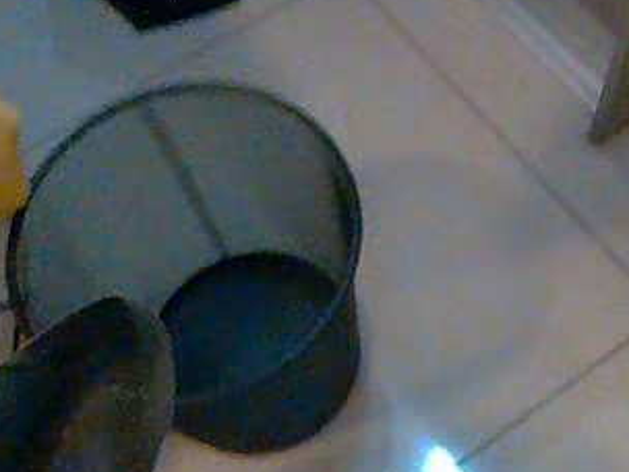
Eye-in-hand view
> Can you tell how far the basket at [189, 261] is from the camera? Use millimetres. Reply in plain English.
Somewhere near 818 millimetres.
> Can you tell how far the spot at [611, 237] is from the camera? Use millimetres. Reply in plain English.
Looks like 828 millimetres.
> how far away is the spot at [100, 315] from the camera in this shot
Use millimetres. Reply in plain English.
The depth is 93 millimetres.
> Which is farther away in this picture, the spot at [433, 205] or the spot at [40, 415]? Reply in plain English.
The spot at [433, 205] lies farther out.
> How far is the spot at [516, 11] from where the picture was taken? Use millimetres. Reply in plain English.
Looks like 944 millimetres.
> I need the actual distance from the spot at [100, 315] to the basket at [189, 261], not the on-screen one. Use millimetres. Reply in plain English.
Estimated: 732 millimetres.
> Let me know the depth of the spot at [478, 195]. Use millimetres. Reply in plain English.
It's roughly 865 millimetres from the lens.
